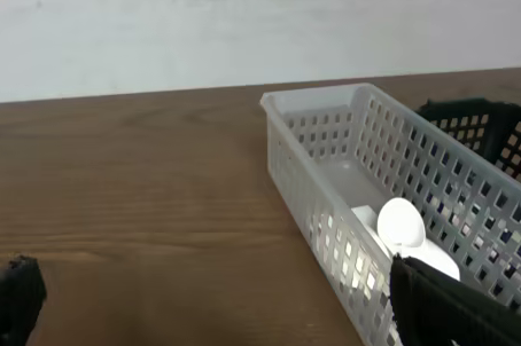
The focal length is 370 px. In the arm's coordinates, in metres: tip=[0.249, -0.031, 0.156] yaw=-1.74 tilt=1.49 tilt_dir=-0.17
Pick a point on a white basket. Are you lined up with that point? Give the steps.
White basket: pixel (345, 168)
Spot straight below the gripper: below the image
Gap right in the image ≈ 0.152 m
Gap up in the image ≈ 0.284 m
Image right, in the arm's axes = (cos(yaw), sin(yaw)) = (cos(-1.74), sin(-1.74)) = (-0.168, -0.986)
Image up, in the arm's axes = (-sin(yaw), cos(yaw)) = (0.986, -0.168)
Move = gap right · image right + gap up · image up = 0.152 · (-0.168, -0.986) + 0.284 · (0.986, -0.168) = (0.254, -0.198) m
Target = tip + move = (0.249, -0.031) + (0.254, -0.198) = (0.503, -0.229) m
Length of the move = √(0.254² + (-0.198)²) = 0.322 m
Lined up (within 0.02 m)? 0.322 ≥ 0.02, so no
